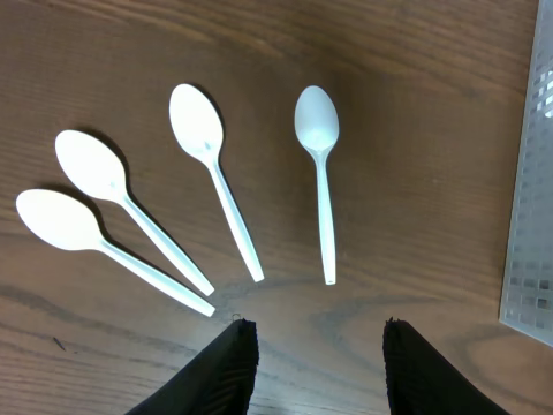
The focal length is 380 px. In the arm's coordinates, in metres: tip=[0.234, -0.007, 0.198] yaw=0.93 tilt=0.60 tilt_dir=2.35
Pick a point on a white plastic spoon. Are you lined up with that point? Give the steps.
White plastic spoon: at (91, 165)
Spot straight below the gripper: (288, 285)
Offset right in the image ~ -0.159 m
Offset up in the image ~ 0.094 m
Image right, in the arm's axes = (cos(yaw), sin(yaw)) = (cos(0.93), sin(0.93)) = (0.598, 0.802)
Image up, in the arm's axes = (-sin(yaw), cos(yaw)) = (-0.802, 0.598)
Move = offset right * image right + offset up * image up = -0.159 * (0.598, 0.802) + 0.094 * (-0.802, 0.598) = (-0.170, -0.071) m
New position = tip + move = (0.234, -0.007) + (-0.170, -0.071) = (0.064, -0.078) m
Distance to move = sqrt((-0.170)**2 + (-0.071)**2) = 0.184 m
Lined up (within 0.02 m)? 0.184 >= 0.02, so no
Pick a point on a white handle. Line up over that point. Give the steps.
White handle: at (160, 281)
Spot straight below the gripper: (288, 285)
Offset right in the image ~ -0.101 m
Offset up in the image ~ 0.003 m
Image right, in the arm's axes = (cos(yaw), sin(yaw)) = (cos(0.93), sin(0.93)) = (0.598, 0.802)
Image up, in the arm's axes = (-sin(yaw), cos(yaw)) = (-0.802, 0.598)
Move = offset right * image right + offset up * image up = -0.101 * (0.598, 0.802) + 0.003 * (-0.802, 0.598) = (-0.063, -0.079) m
New position = tip + move = (0.234, -0.007) + (-0.063, -0.079) = (0.171, -0.086) m
Distance to move = sqrt((-0.063)**2 + (-0.079)**2) = 0.101 m
Lined up already (within 0.02 m)? 0.101 >= 0.02, so no
